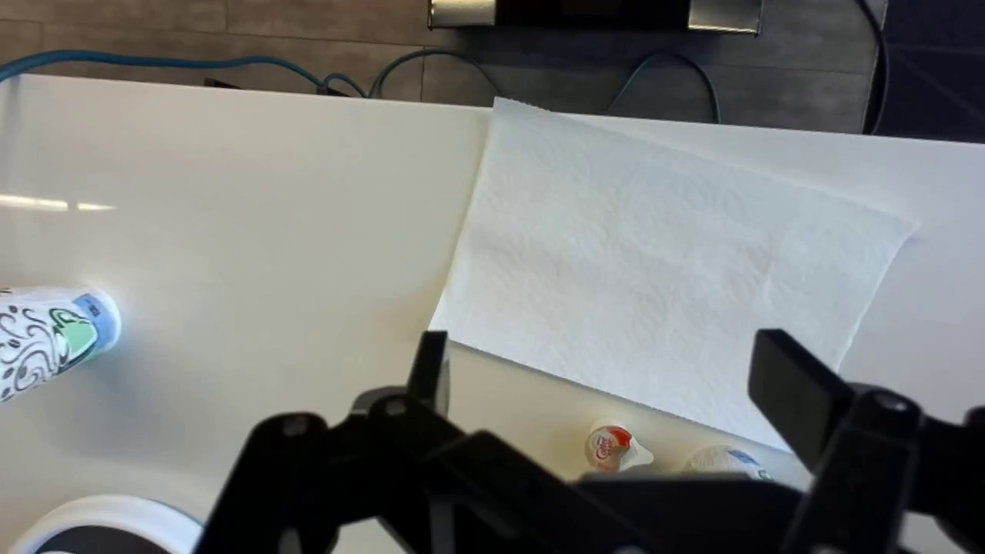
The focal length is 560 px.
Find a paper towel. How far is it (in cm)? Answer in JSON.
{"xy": [641, 251], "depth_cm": 39.4}
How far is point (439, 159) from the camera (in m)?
0.401
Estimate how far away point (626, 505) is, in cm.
8.9
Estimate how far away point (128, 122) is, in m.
0.428
